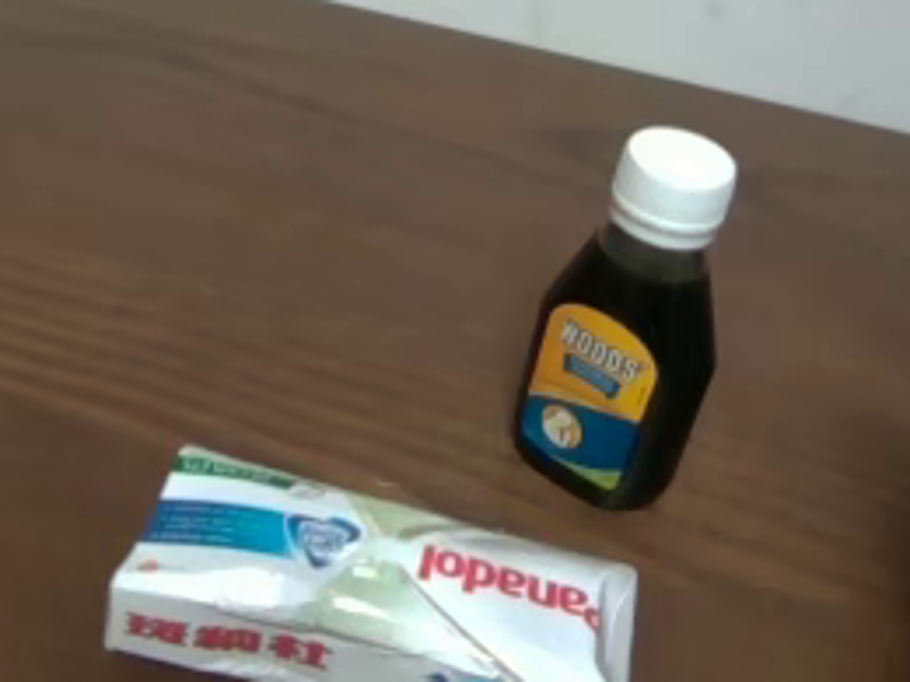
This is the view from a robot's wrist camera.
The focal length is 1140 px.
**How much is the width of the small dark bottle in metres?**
0.046

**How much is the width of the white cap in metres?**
0.030

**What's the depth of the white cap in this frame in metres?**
0.290

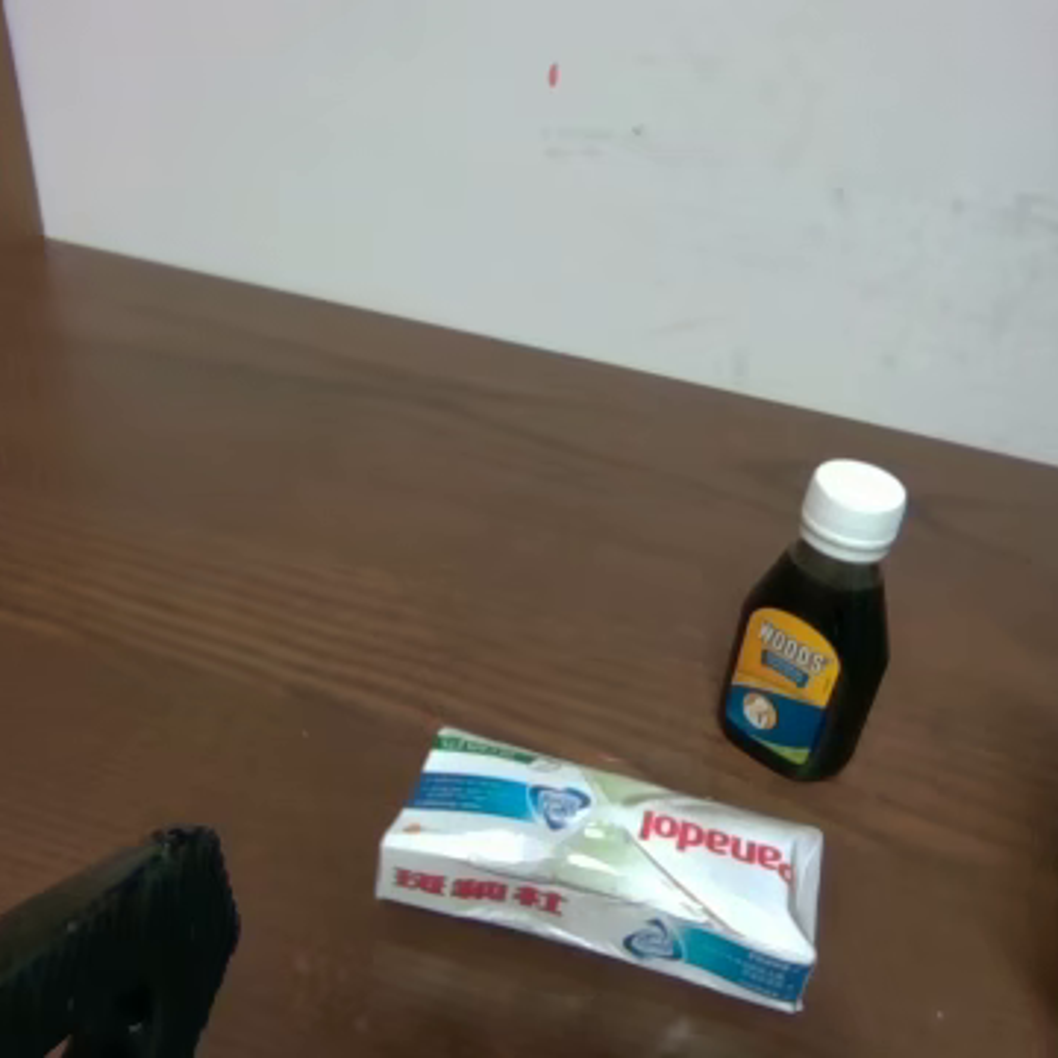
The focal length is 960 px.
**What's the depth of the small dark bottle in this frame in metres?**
0.314

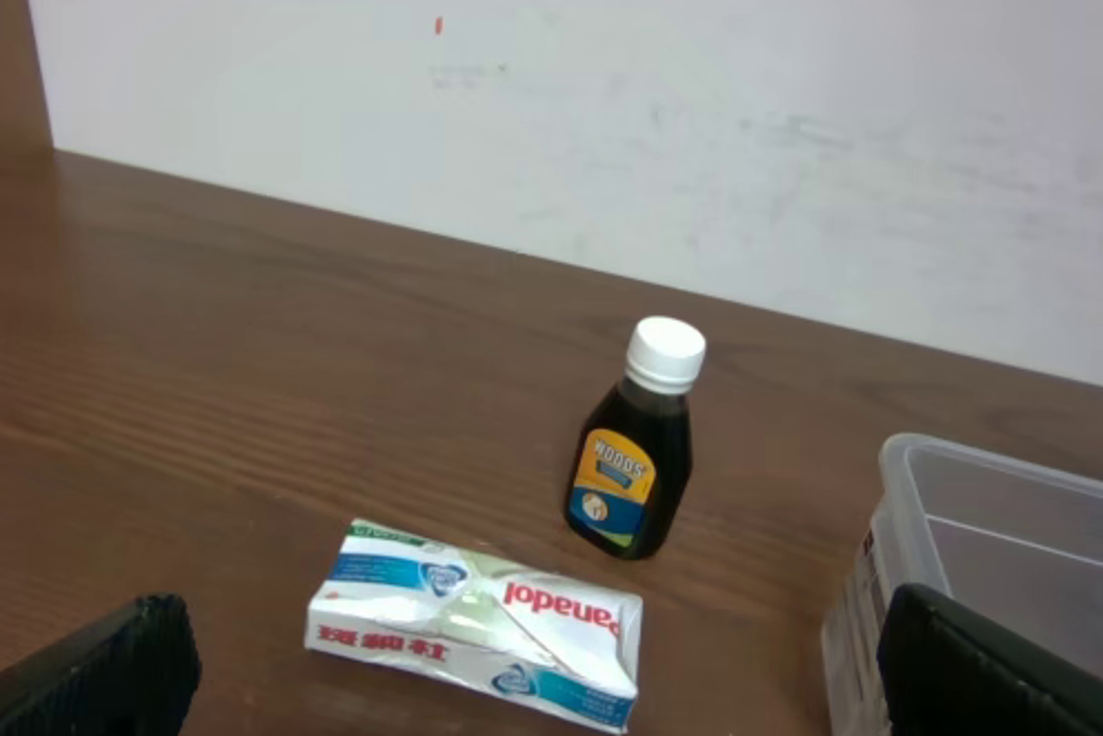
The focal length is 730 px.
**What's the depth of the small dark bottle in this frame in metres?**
0.314

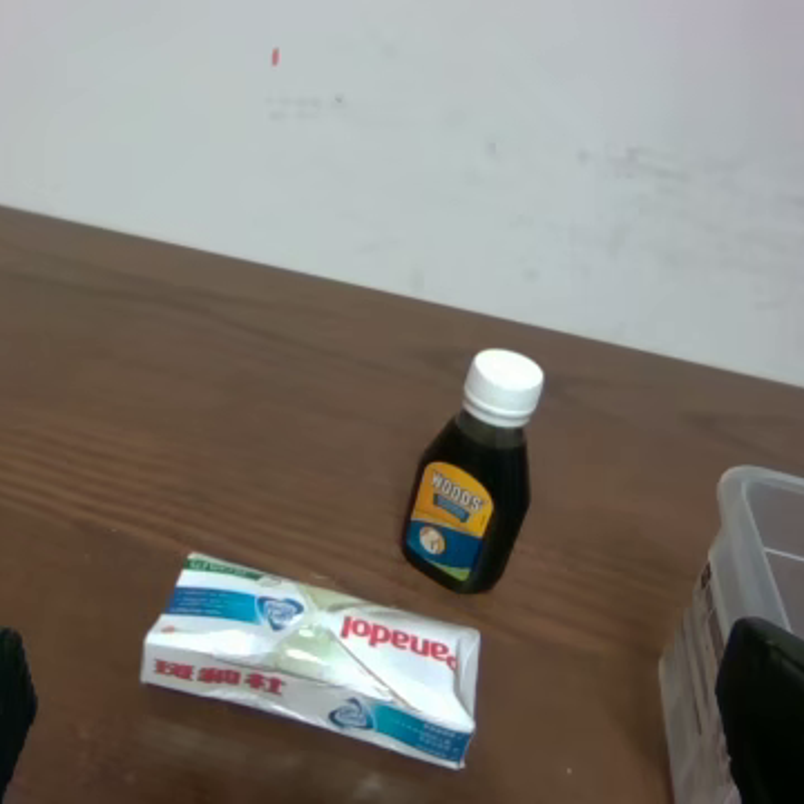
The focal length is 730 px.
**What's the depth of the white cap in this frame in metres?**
0.290

